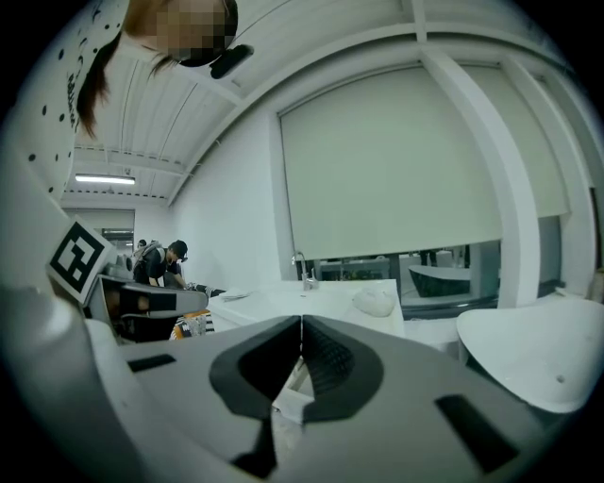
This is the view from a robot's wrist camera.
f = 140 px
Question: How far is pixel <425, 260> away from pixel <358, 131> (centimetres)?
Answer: ~148.5cm

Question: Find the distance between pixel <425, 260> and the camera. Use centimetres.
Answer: The camera is 131.6cm from pixel <425, 260>.

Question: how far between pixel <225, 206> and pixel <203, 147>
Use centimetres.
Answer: I get 113.3cm.

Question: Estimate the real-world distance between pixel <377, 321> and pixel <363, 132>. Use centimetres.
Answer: Around 120.0cm.

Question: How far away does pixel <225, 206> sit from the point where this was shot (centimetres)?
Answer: Close to 143.9cm.

